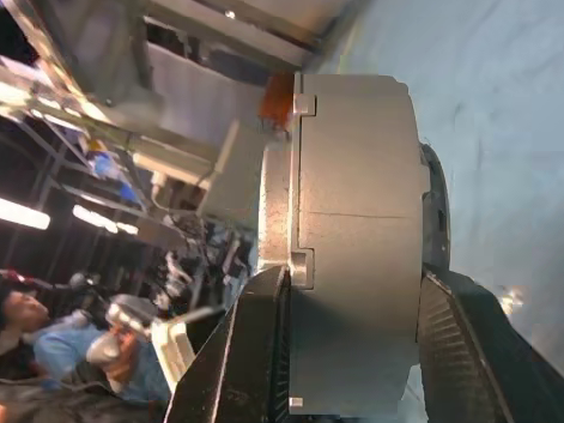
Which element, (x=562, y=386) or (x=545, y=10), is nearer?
(x=562, y=386)

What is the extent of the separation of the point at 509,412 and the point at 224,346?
4.1cm

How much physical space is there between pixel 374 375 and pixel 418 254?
2.8cm

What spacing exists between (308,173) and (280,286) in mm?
25

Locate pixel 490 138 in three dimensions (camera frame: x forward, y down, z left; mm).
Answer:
(241, -37, -107)

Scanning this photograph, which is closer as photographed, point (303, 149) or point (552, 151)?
point (303, 149)

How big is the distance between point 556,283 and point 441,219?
9.7cm

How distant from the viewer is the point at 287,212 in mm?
100

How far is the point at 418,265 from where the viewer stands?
9.0 cm

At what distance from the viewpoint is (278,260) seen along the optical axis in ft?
0.329

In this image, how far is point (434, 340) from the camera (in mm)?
82

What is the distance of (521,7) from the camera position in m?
0.256

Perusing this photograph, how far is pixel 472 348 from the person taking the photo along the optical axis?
6.7 centimetres

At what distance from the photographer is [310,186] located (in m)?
0.096

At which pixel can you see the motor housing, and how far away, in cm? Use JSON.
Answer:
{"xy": [356, 240], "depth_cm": 9.1}

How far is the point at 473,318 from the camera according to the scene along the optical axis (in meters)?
0.072

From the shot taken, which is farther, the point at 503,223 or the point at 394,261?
the point at 503,223

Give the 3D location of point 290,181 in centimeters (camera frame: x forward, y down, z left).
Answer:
(10.6, -0.7, -0.2)
